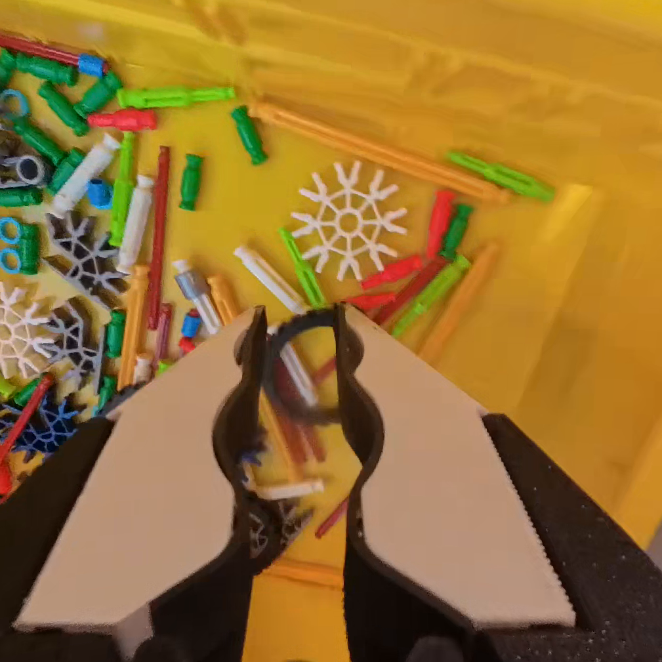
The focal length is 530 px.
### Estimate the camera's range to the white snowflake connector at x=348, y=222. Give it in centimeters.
Depth: 18.0cm.

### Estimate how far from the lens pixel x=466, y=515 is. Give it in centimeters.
7.6cm or so.

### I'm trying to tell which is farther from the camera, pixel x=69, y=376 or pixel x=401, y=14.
Pixel x=69, y=376 is the more distant one.

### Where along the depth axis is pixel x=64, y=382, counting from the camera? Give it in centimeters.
20.0cm, roughly.

